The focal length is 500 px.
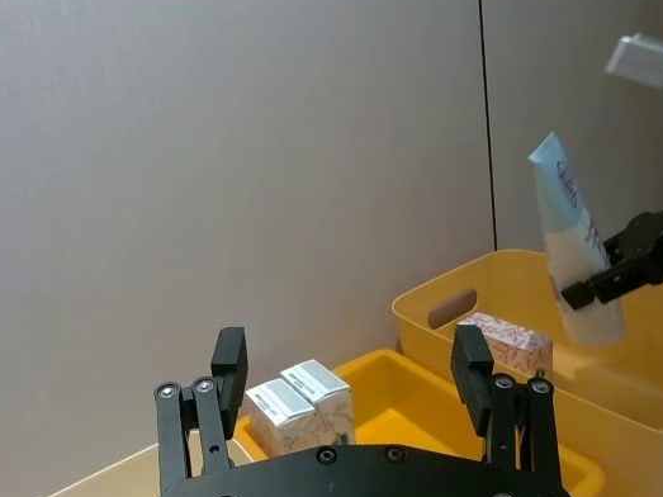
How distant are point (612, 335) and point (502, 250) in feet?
0.76

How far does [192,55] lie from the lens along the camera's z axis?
375 millimetres

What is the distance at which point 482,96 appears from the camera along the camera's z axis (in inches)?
21.63

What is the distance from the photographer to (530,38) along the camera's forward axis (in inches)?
22.56

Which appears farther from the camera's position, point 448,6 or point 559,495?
point 448,6

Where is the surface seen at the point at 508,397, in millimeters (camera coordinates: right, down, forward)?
(54, 45, 151)

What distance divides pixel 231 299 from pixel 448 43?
33.5 cm

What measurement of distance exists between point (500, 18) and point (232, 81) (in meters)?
0.32

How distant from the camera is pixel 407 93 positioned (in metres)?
0.49

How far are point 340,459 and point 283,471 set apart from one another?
0.01m

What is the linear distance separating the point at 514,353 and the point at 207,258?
313 mm

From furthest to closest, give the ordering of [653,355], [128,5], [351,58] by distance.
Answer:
[653,355] > [351,58] > [128,5]

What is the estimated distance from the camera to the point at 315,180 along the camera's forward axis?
0.46 meters

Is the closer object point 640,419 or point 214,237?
point 214,237

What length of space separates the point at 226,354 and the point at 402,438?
1.209 feet

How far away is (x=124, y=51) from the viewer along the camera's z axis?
349 millimetres

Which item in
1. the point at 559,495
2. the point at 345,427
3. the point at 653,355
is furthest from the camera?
the point at 653,355

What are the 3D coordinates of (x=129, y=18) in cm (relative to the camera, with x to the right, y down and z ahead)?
(-14.1, -16.1, 34.7)

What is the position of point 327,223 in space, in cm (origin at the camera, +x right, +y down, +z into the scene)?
(-0.4, -2.3, 47.2)

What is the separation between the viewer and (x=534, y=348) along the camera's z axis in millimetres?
486

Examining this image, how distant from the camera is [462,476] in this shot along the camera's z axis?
12.5 cm

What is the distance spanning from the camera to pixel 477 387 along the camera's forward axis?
0.516 feet

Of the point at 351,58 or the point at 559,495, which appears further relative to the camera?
the point at 351,58
